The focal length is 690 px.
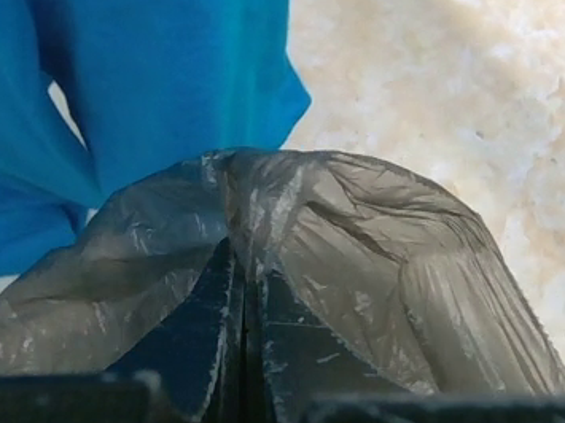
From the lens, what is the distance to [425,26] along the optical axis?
0.556 metres

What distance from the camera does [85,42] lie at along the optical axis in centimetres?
19.2

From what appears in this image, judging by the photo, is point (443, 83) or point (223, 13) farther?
point (443, 83)

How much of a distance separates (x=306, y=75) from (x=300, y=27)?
0.048 metres

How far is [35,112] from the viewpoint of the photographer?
0.225m

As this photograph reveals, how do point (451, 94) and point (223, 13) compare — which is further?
point (451, 94)

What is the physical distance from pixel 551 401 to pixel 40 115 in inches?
8.62

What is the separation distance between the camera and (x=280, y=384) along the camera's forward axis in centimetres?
7.7

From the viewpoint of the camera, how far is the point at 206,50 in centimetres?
17.0

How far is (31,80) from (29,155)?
0.073 metres

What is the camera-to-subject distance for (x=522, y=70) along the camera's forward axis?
1.798ft

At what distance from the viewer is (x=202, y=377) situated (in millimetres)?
79

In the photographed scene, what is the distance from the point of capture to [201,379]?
79mm

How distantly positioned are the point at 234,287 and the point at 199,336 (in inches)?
0.89

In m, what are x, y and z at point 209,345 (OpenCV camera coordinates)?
(-0.010, 0.017, 0.090)

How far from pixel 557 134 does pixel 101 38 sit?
1.397ft

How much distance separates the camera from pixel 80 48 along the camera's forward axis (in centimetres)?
19.5

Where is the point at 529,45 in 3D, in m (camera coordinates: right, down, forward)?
(0.200, -0.135, 0.560)

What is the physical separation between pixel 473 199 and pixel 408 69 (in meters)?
0.117

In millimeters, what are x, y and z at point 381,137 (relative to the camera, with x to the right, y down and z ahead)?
(71, -54, 503)
